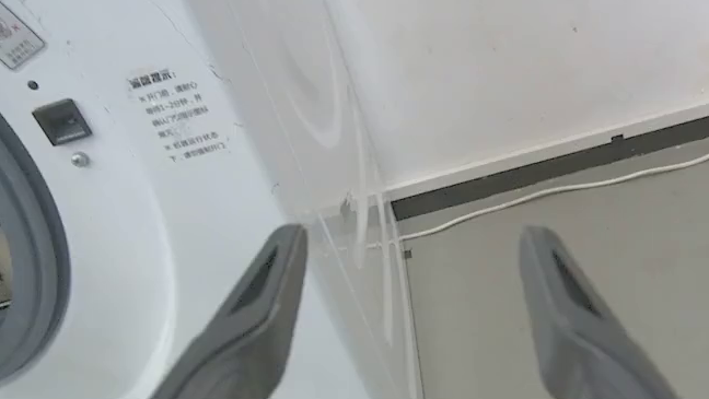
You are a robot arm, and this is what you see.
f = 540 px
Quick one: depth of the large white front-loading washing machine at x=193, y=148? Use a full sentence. Along the camera's viewing axis, the large white front-loading washing machine at x=193, y=148 is 275 millimeters out.
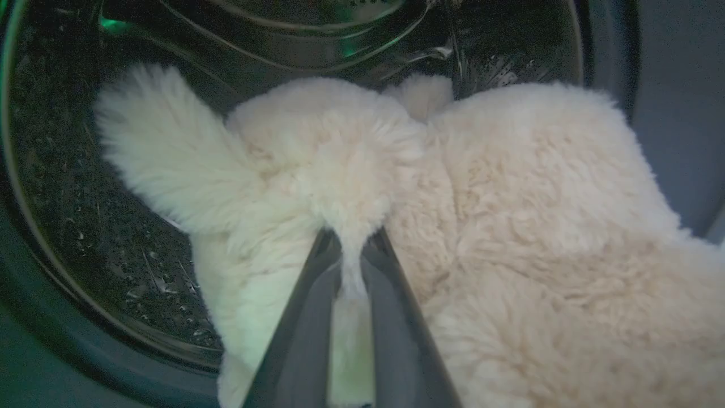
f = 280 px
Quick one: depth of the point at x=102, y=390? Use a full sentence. Along the camera's viewing axis, the point at x=102, y=390 is 120 millimeters out.
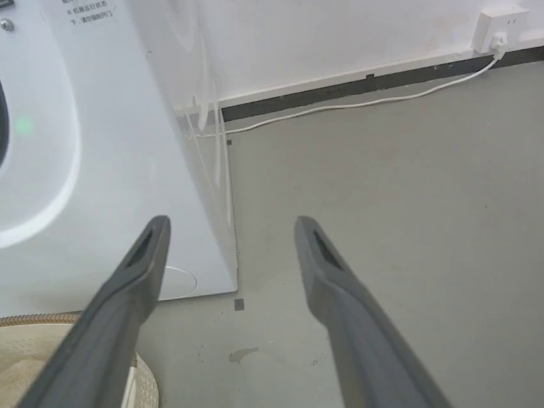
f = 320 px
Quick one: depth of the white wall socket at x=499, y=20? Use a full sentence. Along the camera's viewing axis, the white wall socket at x=499, y=20 is 781 millimeters out.
